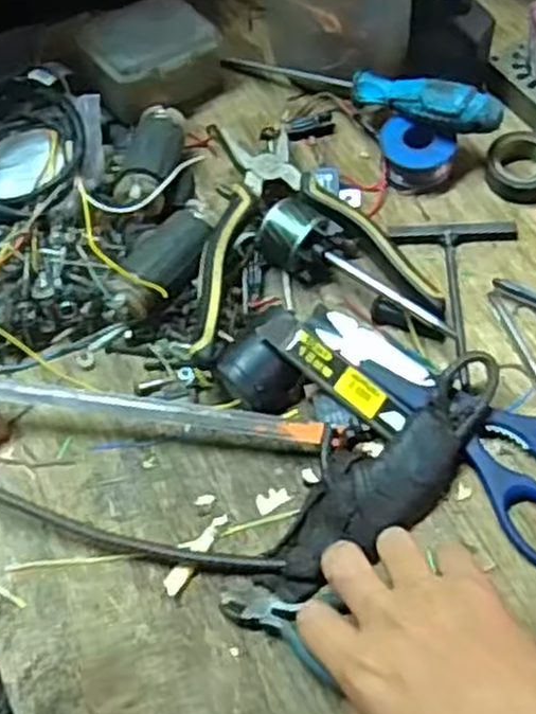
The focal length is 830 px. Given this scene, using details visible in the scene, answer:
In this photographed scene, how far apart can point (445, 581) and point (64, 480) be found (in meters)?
0.24

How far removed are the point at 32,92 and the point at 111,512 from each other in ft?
0.97

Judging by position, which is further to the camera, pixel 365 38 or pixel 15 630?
pixel 365 38

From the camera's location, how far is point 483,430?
490mm

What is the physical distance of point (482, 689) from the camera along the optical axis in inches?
14.50

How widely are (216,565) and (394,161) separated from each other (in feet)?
0.95

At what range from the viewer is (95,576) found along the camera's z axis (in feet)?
1.62

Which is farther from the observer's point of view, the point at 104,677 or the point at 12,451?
the point at 12,451

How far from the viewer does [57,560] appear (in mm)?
500

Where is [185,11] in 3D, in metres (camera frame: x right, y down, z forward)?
(-0.062, -0.261, 0.606)

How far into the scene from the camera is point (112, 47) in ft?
1.89

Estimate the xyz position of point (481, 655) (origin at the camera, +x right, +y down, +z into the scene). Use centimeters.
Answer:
(9.4, 12.7, 37.5)

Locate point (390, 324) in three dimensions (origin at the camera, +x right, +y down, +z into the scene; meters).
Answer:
(0.079, -0.022, 0.527)

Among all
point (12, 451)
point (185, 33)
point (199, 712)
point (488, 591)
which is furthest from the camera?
point (185, 33)

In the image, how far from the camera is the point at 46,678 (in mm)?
474

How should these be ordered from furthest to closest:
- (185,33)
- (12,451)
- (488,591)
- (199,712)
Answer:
(185,33) > (12,451) > (199,712) > (488,591)

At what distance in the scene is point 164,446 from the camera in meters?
0.53

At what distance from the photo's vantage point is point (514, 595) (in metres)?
0.46

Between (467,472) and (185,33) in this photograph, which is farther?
(185,33)

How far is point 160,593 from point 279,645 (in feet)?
0.23

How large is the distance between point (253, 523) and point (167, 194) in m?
0.23

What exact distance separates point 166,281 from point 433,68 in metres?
0.26

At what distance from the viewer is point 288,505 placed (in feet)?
1.63
